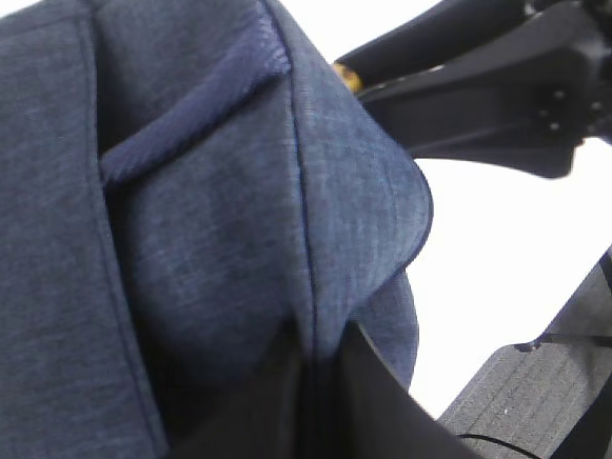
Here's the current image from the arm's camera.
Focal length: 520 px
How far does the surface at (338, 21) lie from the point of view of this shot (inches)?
17 inches.
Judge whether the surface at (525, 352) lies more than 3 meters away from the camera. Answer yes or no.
No.
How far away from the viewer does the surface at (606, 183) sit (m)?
0.56 meters.
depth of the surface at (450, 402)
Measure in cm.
41 centimeters.
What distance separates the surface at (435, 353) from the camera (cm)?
42 centimeters.
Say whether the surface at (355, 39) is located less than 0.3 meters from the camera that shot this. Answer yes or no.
No.
